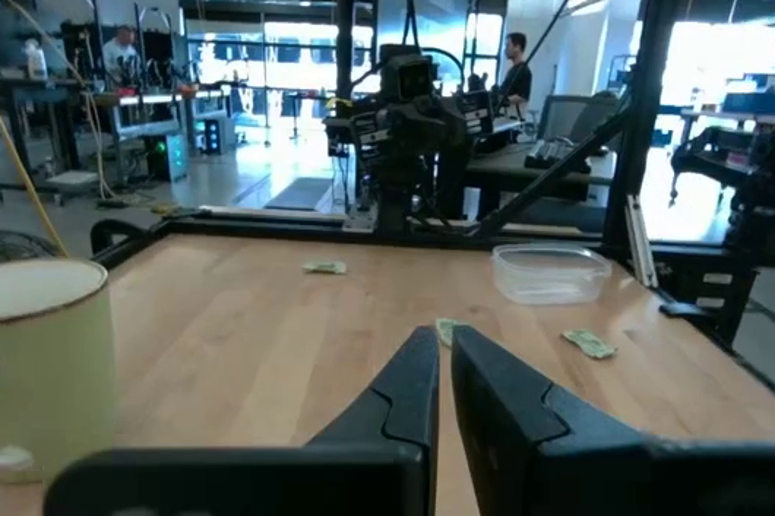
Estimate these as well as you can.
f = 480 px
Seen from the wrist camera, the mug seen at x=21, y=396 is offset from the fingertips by 0.23 m left.
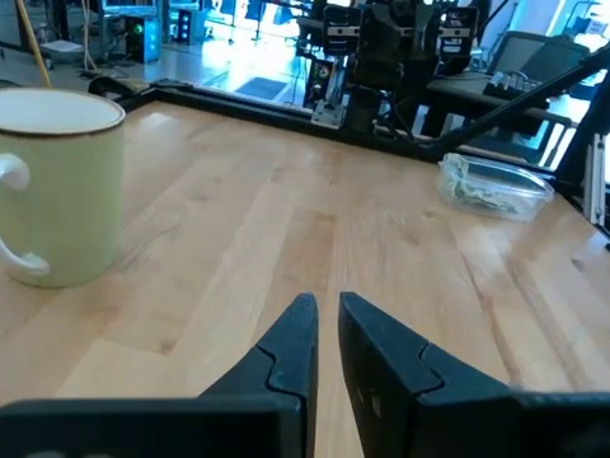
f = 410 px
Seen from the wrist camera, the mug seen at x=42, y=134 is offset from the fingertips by 0.15 m left.
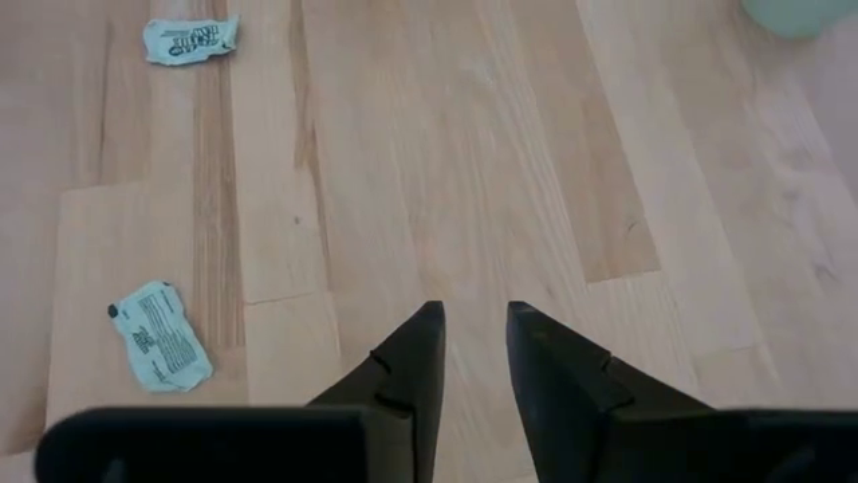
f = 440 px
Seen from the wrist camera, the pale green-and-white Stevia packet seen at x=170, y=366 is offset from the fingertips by 0.14 m left.
